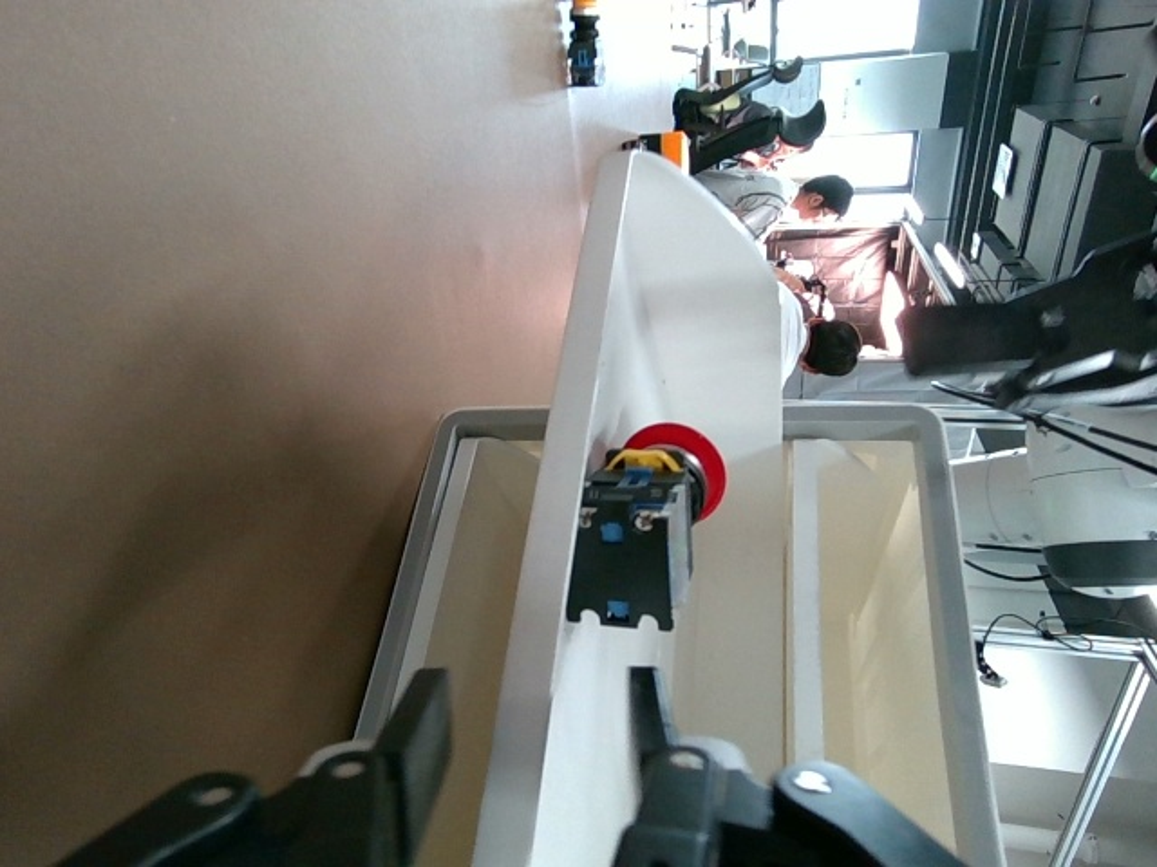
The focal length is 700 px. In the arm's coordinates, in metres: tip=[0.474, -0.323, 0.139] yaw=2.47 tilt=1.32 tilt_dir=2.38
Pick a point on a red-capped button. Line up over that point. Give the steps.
Red-capped button: pixel (644, 522)
Going straight down, the gripper lands at: (60, 643)
Error right in the image ≈ 0.038 m
Error up in the image ≈ 0.035 m
Image right, in the arm's axes = (cos(yaw), sin(yaw)) = (cos(2.47), sin(2.47)) = (-0.783, 0.622)
Image up, in the arm's axes = (-sin(yaw), cos(yaw)) = (-0.622, -0.783)
Move = error right * image right + error up * image up = 0.038 * (-0.783, 0.622) + 0.035 * (-0.622, -0.783) = (-0.052, -0.004) m
Target = tip + move = (0.474, -0.323) + (-0.052, -0.004) = (0.422, -0.327) m
Length of the move = sqrt((-0.052)^2 + (-0.004)^2) = 0.052 m
Lined up before moving (within 0.02 m)? 0.052 >= 0.02, so no
